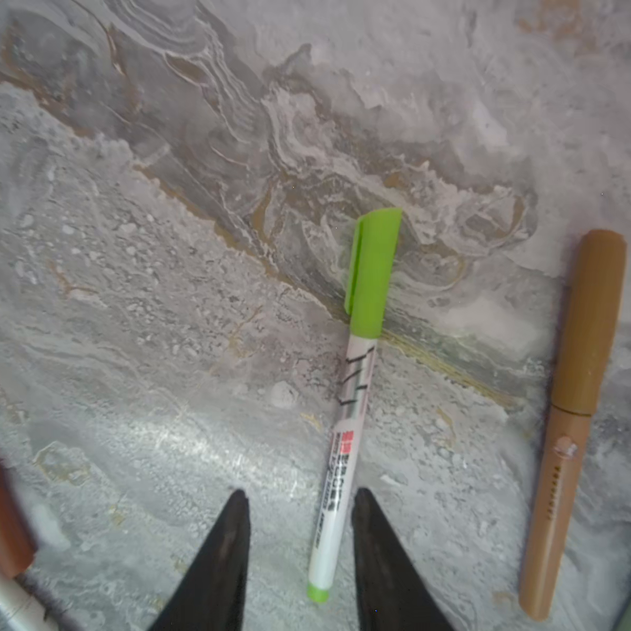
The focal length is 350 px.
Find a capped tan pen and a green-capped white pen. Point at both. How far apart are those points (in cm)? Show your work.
Capped tan pen: pixel (570, 426), depth ≈ 12.4 cm
Green-capped white pen: pixel (351, 416), depth ≈ 13.6 cm
Offset across the image ≈ 7.5 cm
Depth offset = 13.6 - 12.4 = 1.2 cm
Distance = sqrt(offset across the image^2 + depth offset^2) = sqrt(7.5^2 + 1.2^2) = 7.6 cm
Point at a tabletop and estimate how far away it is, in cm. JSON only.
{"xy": [97, 339], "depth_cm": 13.6}
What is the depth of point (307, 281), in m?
0.13
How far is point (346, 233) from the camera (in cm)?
12.8
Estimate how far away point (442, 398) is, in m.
0.14
